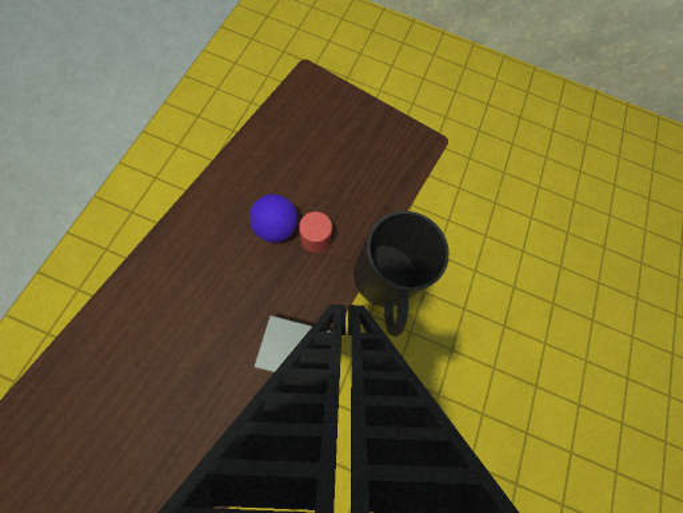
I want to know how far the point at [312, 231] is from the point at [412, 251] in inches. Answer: 4.6
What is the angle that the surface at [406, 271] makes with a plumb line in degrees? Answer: 89
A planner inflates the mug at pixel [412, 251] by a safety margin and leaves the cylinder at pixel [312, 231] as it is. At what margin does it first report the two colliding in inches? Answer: 1.5
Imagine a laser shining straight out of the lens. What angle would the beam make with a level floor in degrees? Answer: 72
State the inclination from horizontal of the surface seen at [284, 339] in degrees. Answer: 0
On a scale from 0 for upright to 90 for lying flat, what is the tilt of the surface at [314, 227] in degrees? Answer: 90
